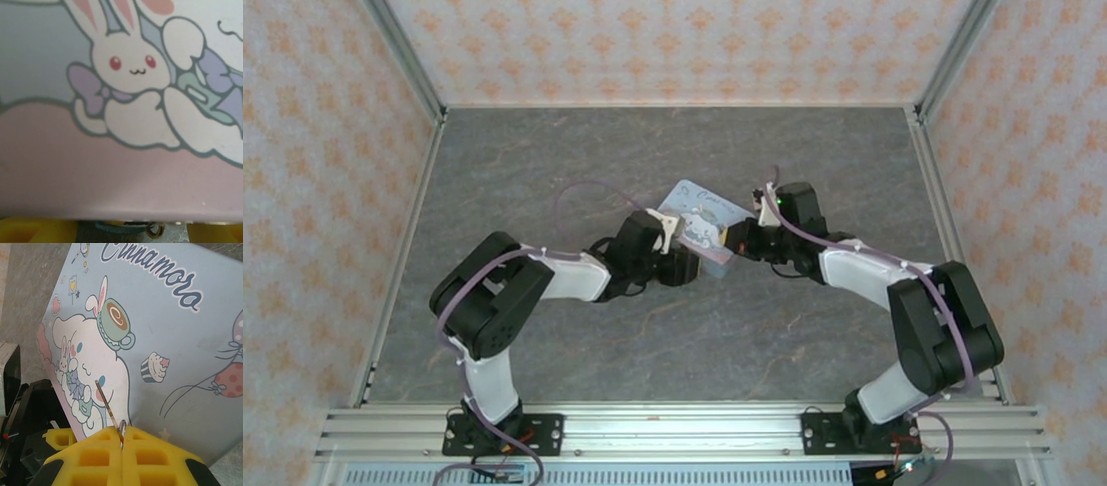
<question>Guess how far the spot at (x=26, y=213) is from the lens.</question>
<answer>Approx. 0.042 m.</answer>
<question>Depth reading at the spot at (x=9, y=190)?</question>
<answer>Approx. 0.041 m.</answer>
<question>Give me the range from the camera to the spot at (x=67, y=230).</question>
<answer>Approx. 0.081 m.</answer>
